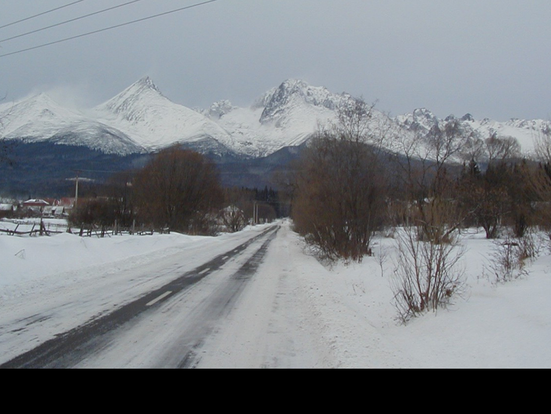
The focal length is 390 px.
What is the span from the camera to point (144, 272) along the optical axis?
48.0ft

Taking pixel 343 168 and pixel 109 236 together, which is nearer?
pixel 343 168

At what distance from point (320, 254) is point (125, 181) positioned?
4183 cm

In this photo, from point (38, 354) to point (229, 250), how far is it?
22.1 meters

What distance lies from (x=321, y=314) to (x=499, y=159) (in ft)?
164

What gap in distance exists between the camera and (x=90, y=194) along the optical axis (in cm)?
6302

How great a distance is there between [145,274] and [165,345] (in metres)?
8.81

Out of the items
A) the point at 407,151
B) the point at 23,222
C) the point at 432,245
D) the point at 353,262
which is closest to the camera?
the point at 432,245

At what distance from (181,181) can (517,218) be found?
115ft

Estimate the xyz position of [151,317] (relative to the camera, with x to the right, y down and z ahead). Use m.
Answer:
(-2.45, 2.17, 7.73)

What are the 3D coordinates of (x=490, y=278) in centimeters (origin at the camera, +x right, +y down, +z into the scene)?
(579, 193, 1071)

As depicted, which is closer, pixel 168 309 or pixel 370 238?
pixel 168 309

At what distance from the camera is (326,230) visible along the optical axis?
2164 cm

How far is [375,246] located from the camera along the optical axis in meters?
27.5

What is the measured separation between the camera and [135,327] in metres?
6.91

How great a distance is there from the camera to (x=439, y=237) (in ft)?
26.1

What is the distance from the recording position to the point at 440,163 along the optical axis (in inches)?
1417

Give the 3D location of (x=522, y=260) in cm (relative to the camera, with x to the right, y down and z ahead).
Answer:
(738, 159, 1186)

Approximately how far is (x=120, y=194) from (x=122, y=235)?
24.6 meters

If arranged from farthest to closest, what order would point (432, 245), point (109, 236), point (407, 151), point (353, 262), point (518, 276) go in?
point (407, 151), point (109, 236), point (353, 262), point (518, 276), point (432, 245)

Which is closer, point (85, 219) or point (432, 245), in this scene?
point (432, 245)

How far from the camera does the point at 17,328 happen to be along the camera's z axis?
6.69 meters

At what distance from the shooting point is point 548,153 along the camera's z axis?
15.0 meters
